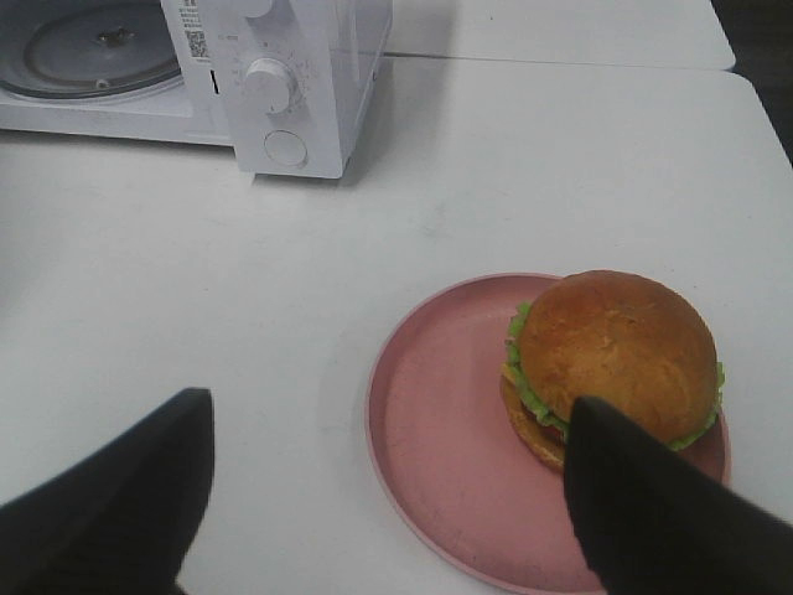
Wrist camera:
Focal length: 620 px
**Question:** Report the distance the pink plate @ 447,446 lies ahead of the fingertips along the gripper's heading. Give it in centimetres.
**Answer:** 21.3 centimetres

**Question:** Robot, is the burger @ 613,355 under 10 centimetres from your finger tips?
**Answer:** nope

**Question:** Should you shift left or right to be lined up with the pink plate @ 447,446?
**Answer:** right

